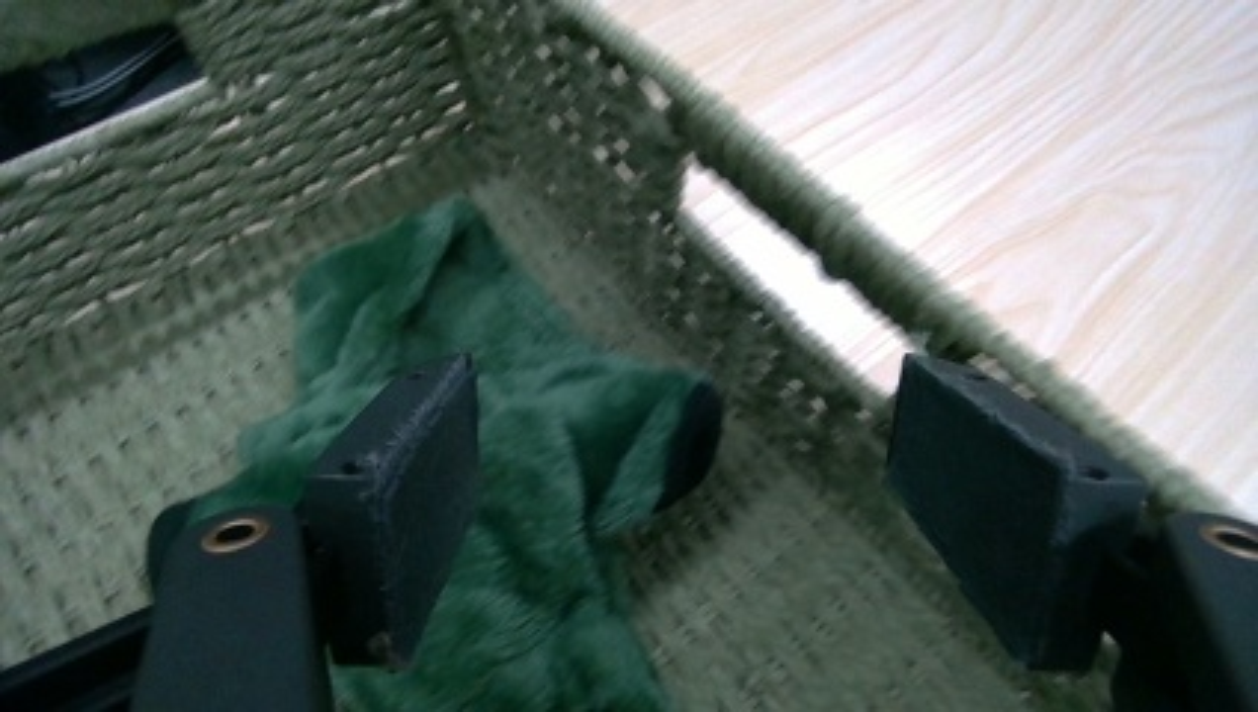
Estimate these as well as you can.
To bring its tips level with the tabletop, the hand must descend 0.119 m.
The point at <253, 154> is 0.039 m above the tabletop.
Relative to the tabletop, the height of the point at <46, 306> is 0.015 m.
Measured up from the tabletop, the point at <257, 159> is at 0.035 m.
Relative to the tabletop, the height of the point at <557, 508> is 0.060 m.
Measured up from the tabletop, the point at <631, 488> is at 0.050 m.
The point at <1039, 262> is 0.000 m above the tabletop.
